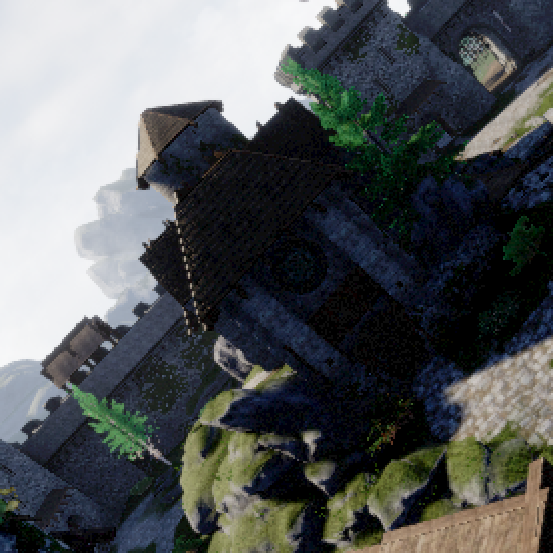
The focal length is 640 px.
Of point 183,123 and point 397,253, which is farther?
point 183,123

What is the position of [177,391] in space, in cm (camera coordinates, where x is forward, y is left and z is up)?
(6601, 880, -1102)

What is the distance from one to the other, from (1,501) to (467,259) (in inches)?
694

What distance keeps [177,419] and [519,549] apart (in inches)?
2342

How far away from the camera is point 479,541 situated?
394 inches

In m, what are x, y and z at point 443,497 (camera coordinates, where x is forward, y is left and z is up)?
(18.88, -5.11, -6.65)

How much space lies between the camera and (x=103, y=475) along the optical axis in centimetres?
6699

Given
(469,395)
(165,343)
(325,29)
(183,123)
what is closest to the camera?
(469,395)

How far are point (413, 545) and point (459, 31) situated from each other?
60510mm

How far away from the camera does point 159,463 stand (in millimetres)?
64973

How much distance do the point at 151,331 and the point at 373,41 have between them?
3429 centimetres

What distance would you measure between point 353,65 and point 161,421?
3875cm

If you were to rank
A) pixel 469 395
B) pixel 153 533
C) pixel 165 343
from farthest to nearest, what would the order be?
1. pixel 165 343
2. pixel 153 533
3. pixel 469 395

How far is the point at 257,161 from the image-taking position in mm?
23716

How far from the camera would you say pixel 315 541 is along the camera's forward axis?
22370 millimetres

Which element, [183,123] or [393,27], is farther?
[393,27]

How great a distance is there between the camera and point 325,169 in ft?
74.2

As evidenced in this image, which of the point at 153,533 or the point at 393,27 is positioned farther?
the point at 393,27

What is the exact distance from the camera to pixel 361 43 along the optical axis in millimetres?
58407

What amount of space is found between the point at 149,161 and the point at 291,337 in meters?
15.6

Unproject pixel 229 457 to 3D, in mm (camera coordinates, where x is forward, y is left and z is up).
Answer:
(27656, 1636, -7405)

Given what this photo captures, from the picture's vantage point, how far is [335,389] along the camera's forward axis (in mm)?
23930

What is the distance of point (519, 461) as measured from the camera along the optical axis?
16840 mm
